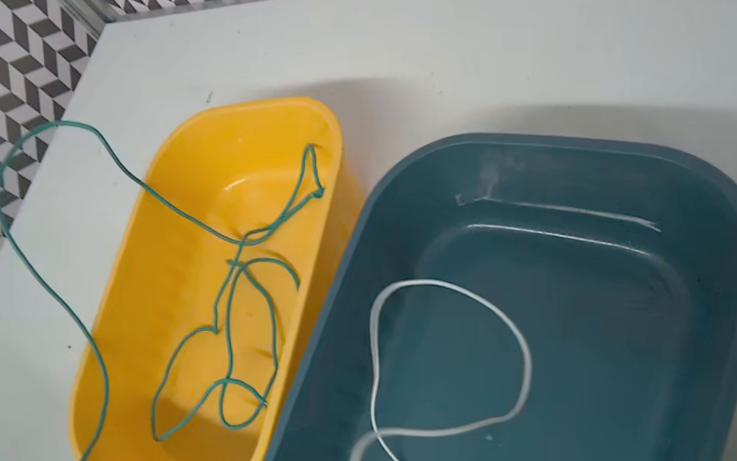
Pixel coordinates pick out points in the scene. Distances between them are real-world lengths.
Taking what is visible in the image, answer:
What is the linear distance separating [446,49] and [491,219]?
0.16 m

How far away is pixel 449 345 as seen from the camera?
0.960 feet

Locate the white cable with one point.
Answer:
(446, 431)

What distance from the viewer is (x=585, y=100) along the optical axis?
0.35m

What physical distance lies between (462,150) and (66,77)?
0.61 metres

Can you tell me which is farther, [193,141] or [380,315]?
[193,141]

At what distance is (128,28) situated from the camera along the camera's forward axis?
2.083 feet

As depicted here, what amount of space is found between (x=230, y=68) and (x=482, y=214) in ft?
1.06

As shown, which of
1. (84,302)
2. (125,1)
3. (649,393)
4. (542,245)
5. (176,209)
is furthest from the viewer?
(125,1)

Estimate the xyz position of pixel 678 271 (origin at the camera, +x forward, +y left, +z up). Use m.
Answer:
(0.262, -0.140, -0.020)

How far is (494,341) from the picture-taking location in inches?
11.20

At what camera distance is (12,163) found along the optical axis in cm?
59.4

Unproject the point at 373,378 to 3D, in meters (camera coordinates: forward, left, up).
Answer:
(0.294, -0.003, -0.083)

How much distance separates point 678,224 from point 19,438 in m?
0.51

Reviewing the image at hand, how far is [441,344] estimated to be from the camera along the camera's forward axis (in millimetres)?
294

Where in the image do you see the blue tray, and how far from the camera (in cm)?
[612,153], 25.3 cm

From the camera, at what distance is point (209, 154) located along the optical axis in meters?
0.40

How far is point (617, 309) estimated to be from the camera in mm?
267

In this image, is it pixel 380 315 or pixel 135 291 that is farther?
pixel 135 291
